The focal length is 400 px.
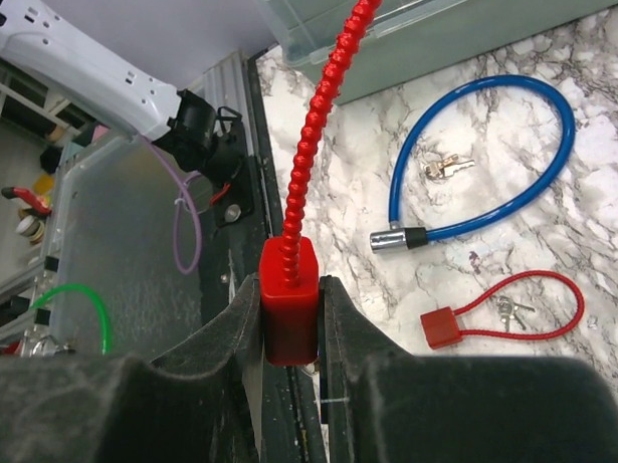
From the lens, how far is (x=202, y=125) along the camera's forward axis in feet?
1.770

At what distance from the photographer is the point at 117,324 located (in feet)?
2.124

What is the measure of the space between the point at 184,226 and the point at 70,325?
290 mm

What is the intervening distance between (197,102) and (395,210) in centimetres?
30.5

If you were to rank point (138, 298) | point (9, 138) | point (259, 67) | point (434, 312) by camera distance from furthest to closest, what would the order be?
point (9, 138), point (259, 67), point (138, 298), point (434, 312)

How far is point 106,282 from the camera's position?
27.94 inches

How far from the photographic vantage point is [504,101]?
0.446 meters

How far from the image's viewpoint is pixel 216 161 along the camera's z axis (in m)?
0.586

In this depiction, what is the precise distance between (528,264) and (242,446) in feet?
1.172

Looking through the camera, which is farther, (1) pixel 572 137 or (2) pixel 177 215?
(2) pixel 177 215

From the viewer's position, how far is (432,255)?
16.59 inches

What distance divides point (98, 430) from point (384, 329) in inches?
15.85

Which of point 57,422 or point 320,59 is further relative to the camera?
point 320,59

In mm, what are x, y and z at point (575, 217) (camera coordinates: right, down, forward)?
(251, -13, 364)

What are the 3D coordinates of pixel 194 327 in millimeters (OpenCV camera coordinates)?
(-161, 136, 556)

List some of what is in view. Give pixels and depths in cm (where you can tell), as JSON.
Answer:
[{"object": "small red padlock", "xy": [441, 328], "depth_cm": 37.0}, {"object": "red cable lock", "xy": [290, 292]}, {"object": "blue cable lock", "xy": [474, 224]}]

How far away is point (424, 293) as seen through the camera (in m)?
0.410

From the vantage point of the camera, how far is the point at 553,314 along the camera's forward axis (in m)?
0.343
